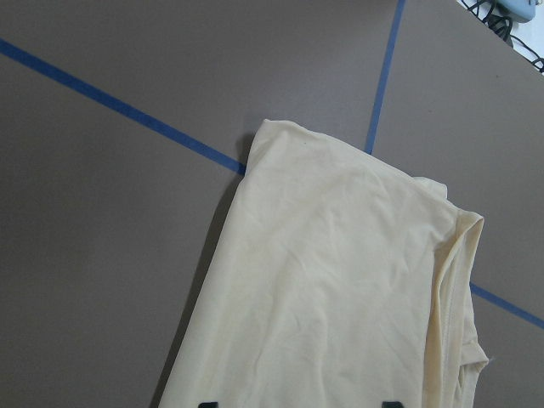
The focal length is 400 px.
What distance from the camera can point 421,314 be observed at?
382 mm

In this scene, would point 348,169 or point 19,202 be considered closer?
point 19,202

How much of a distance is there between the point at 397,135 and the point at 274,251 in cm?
20.7

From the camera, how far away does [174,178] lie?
1.005ft

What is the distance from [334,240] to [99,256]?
19.6cm

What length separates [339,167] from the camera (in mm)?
360

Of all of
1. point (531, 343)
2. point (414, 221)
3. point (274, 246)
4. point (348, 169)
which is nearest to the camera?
point (274, 246)

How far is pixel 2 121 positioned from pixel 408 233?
0.353 m

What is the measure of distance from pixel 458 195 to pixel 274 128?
249mm

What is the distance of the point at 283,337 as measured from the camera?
1.029 ft

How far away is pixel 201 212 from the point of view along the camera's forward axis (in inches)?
12.18

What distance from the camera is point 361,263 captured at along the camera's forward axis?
366 millimetres

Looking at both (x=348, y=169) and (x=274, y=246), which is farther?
(x=348, y=169)

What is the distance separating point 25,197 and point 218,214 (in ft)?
0.436

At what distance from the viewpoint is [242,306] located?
0.999ft

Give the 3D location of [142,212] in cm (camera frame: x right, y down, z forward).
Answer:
(-9.5, 0.5, 28.9)

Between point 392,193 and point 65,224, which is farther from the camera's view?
point 392,193

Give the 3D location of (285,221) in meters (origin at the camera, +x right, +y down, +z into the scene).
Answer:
(0.011, 0.013, 0.340)

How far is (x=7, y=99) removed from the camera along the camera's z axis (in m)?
0.266

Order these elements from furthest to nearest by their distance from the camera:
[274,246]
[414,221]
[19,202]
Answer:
[414,221] → [274,246] → [19,202]

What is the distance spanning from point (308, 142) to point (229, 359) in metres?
0.189

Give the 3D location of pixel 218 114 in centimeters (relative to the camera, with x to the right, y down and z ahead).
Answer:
(-4.6, -7.9, 33.9)

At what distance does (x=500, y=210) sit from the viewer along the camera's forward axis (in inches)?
19.07
